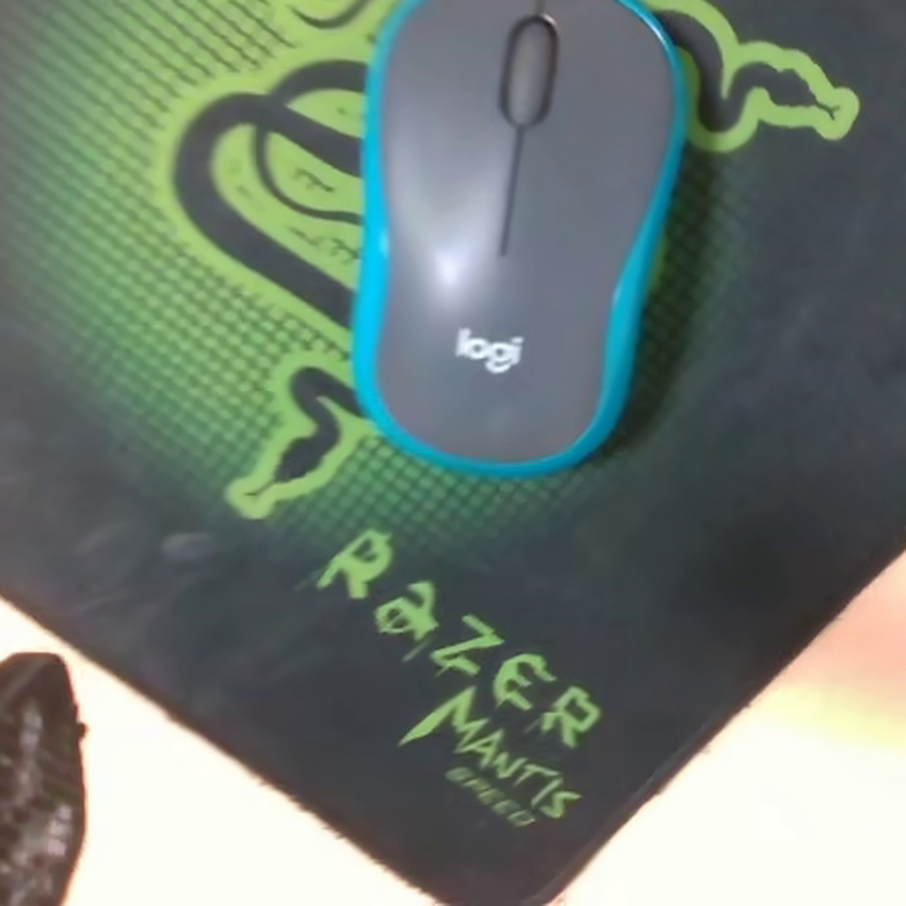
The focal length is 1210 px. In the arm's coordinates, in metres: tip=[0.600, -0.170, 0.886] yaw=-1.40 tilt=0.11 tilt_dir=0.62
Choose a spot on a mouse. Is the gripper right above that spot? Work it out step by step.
Mouse: at (528, 99)
Where the gripper would land: (547, 416)
Offset right in the image ~ -0.003 m
Offset up in the image ~ 0.057 m
Image right, in the arm's axes = (cos(yaw), sin(yaw)) = (cos(-1.40), sin(-1.40)) = (0.170, -0.985)
Image up, in the arm's axes = (-sin(yaw), cos(yaw)) = (0.985, 0.170)
Move = offset right * image right + offset up * image up = -0.003 * (0.170, -0.985) + 0.057 * (0.985, 0.170) = (0.056, 0.013) m
New position = tip + move = (0.600, -0.170) + (0.056, 0.013) = (0.656, -0.157) m
Distance to move = sqrt(0.056**2 + 0.013**2) = 0.057 m
Lined up (within 0.02 m)? 0.057 >= 0.02, so no
